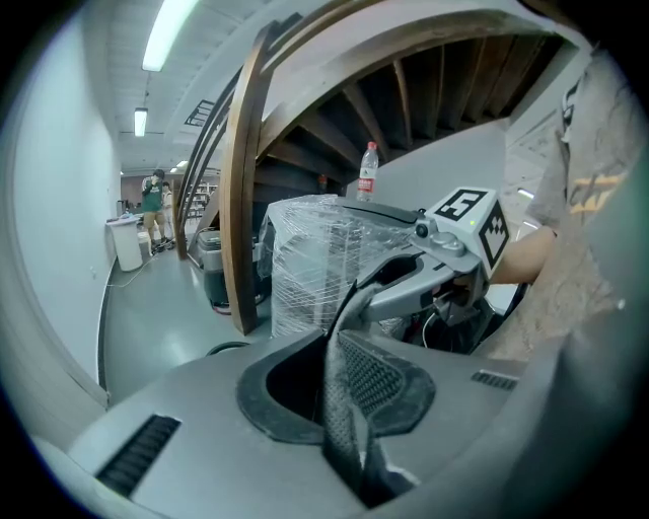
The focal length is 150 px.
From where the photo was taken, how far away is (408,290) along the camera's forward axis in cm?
12.6

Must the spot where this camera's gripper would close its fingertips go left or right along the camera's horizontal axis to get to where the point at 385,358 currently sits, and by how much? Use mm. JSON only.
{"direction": "right", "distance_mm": 21}

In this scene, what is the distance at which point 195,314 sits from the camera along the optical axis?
111.5 cm

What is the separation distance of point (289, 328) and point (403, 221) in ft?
2.203

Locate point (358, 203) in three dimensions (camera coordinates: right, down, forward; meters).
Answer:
(0.105, -0.180, 0.484)

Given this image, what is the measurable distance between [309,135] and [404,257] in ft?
3.506

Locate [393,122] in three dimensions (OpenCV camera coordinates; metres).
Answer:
(0.502, -1.014, 0.864)

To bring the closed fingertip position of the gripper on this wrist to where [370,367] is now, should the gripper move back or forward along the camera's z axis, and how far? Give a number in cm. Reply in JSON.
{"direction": "back", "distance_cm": 4.0}

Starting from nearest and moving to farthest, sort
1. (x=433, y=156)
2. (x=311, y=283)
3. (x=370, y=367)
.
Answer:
(x=370, y=367) → (x=311, y=283) → (x=433, y=156)

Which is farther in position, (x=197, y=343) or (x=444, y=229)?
(x=197, y=343)

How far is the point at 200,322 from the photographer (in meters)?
1.057

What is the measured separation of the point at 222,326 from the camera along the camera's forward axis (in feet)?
3.557

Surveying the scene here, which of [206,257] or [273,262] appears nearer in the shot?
[273,262]

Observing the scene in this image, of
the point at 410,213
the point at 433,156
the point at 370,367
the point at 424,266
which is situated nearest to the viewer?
the point at 370,367

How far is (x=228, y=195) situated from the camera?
27.82 inches

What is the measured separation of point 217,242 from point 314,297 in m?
0.938

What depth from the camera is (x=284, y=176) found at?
1.164 meters

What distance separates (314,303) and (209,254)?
3.147 feet

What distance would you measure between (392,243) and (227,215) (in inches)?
32.86

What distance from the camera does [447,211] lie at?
0.472ft

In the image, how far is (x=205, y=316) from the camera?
3.714ft

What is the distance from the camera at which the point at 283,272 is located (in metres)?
0.627

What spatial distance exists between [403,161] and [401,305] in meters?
1.768

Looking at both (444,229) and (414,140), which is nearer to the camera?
(444,229)

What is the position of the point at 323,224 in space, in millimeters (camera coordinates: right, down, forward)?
(-9, -109, 494)

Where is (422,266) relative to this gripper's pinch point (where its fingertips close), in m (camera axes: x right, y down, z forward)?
(0.092, -0.044, 0.035)

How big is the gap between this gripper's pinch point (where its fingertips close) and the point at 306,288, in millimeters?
485
